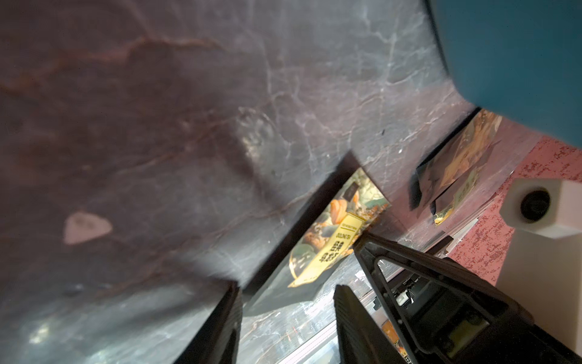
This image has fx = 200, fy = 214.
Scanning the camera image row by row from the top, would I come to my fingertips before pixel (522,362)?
yes
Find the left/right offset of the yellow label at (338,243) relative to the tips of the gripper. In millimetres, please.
30 right
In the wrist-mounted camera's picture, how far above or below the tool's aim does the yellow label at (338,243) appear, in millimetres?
1 up
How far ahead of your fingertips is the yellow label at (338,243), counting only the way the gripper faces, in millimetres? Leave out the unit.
32
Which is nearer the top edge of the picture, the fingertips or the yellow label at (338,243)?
the yellow label at (338,243)
